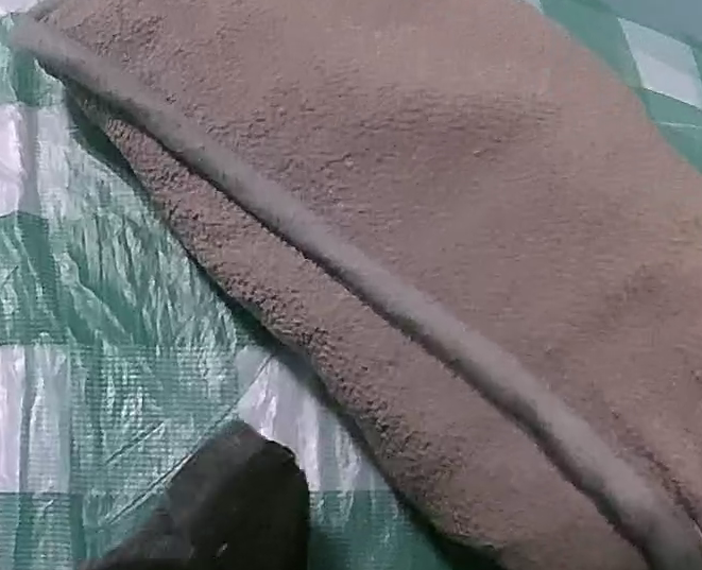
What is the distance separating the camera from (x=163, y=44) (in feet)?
0.394

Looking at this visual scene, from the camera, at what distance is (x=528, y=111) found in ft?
0.361

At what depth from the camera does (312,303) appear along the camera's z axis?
0.357ft

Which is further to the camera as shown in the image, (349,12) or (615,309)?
(349,12)

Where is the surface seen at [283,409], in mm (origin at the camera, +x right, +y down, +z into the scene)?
(-14, 25, 128)

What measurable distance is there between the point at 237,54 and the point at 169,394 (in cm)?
6.8

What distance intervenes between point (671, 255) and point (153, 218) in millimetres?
101

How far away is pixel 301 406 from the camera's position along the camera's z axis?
12.9cm

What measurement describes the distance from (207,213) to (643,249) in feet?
0.246

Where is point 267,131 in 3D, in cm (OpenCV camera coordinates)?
(-1.4, -2.8, 11.5)

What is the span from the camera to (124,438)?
0.118 metres

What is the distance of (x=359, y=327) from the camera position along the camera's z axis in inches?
4.17

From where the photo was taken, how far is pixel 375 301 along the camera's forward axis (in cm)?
10.5

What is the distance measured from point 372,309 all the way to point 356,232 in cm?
1.3

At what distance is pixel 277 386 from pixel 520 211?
0.059 metres

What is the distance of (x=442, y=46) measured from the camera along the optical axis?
12.0 centimetres

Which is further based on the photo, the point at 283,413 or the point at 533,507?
the point at 283,413

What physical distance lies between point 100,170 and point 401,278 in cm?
7.3

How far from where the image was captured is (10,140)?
0.133 m

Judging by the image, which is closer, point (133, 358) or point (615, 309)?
point (615, 309)

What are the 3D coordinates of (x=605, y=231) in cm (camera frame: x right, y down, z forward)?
(4.2, -1.1, 10.1)
